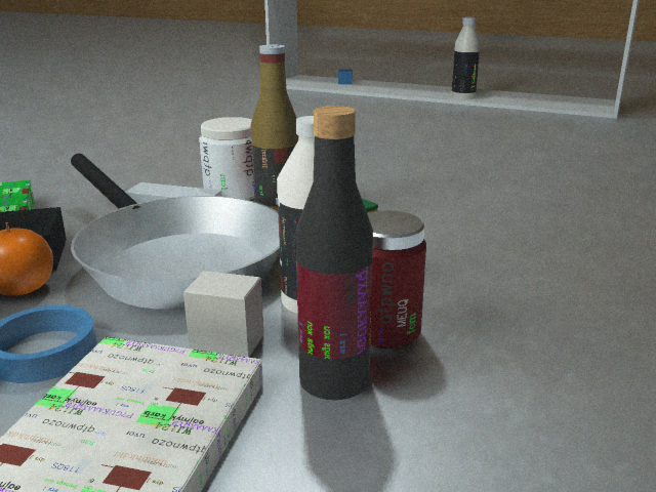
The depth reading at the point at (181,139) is 1274 millimeters.
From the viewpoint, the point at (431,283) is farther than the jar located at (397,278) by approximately 154 millimeters.
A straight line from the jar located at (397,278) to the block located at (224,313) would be 153 millimeters long.
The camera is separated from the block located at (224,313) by 579 millimeters.
